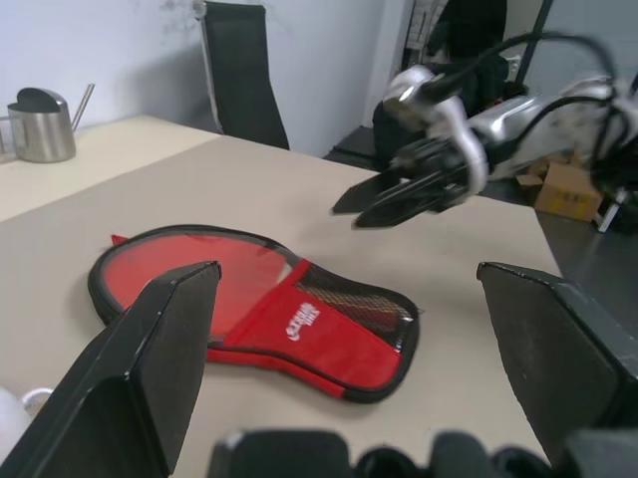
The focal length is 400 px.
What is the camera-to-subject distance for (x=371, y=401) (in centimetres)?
26.3

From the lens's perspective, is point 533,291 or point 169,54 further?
point 169,54

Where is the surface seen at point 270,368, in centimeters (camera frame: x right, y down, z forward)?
(-3.3, 9.1, 28.4)

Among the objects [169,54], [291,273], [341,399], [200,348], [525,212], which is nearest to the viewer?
[200,348]

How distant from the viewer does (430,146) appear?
326 mm

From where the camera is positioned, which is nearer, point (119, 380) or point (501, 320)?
point (119, 380)

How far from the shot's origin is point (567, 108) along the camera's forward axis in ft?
1.076

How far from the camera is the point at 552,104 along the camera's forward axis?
0.333 metres

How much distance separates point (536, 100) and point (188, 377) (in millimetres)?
389

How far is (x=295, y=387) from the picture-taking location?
27.2 centimetres

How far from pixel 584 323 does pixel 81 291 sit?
1.166 ft

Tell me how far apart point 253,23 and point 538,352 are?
1.074 metres

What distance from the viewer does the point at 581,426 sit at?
6.4cm

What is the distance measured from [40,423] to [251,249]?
1.163 ft

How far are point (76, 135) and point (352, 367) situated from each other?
2.236 ft

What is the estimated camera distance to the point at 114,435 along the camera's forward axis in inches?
2.31

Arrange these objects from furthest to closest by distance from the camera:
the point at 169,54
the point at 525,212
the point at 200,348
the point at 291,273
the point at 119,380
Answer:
the point at 169,54 → the point at 525,212 → the point at 291,273 → the point at 200,348 → the point at 119,380

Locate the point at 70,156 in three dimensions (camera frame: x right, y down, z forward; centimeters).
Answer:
(-38.2, -13.6, 60.1)

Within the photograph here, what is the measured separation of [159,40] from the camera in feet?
2.818

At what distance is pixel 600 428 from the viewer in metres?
0.061

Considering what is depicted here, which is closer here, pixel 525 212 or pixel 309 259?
pixel 309 259

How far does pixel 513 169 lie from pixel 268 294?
25.2 cm

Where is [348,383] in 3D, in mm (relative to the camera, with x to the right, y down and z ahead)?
(22, 96, 267)
